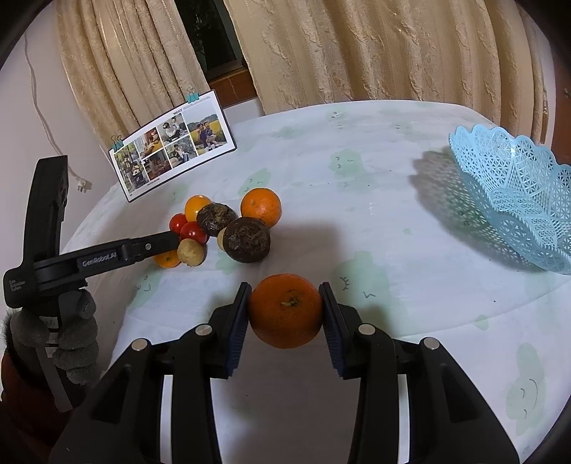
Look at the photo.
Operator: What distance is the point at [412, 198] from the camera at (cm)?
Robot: 18.6 centimetres
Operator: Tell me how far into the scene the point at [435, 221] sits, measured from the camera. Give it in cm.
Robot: 15.8 centimetres
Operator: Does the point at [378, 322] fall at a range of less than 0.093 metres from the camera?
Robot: no
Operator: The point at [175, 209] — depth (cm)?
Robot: 31.0 centimetres
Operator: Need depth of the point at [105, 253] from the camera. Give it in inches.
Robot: 4.5 inches
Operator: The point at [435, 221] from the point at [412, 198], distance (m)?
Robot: 0.037 metres
